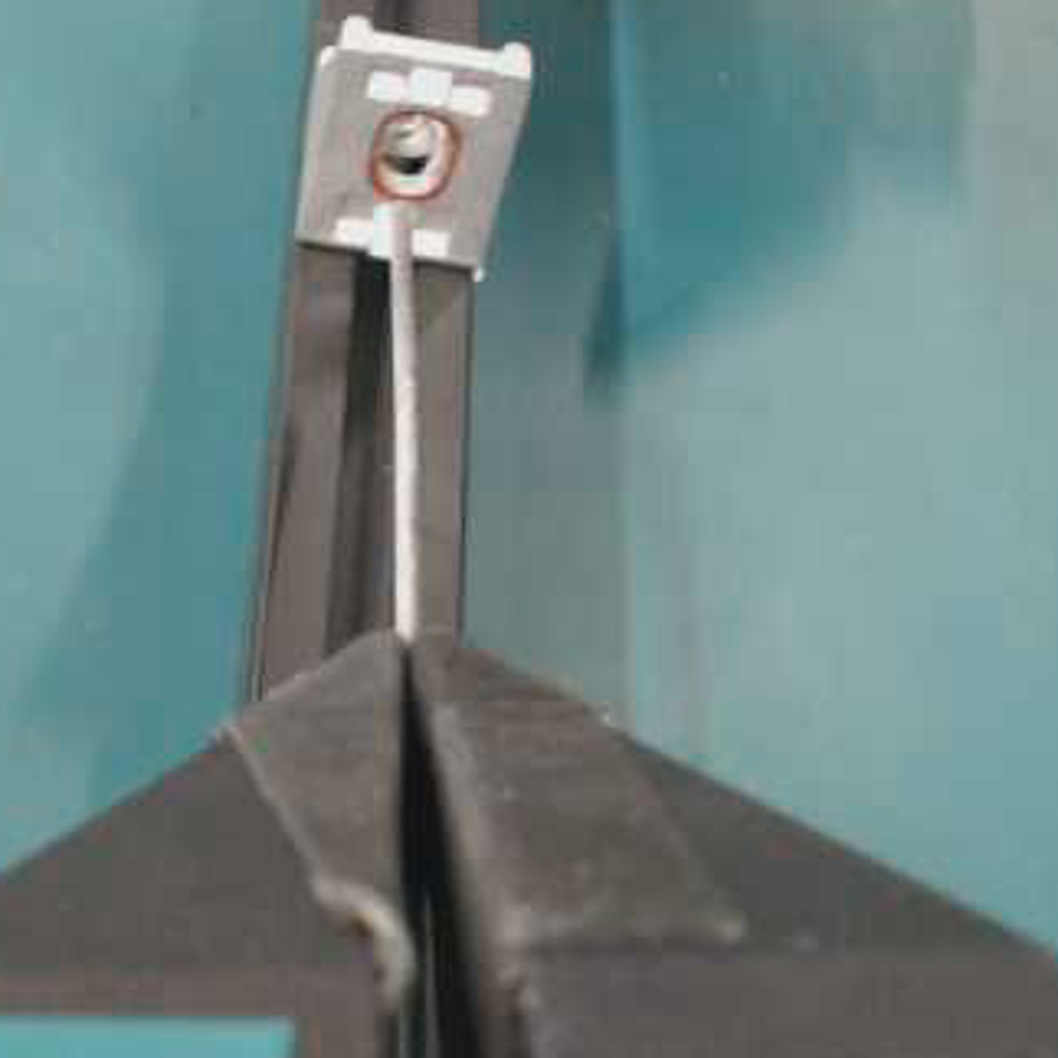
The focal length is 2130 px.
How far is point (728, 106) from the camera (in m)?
0.310
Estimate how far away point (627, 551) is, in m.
0.258
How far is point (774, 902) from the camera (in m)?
0.090
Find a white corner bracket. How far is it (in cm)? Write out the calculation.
Pixel: (414, 119)
Edge pixels: (308, 123), (510, 163)
Size in the image = √((510 - 308)² + (163 - 123)²) = 206 px
True size ≈ 2.1 cm
Distance = focal length · true size / size in the image = 2130 · 2.1 / 206 = 21.7 cm
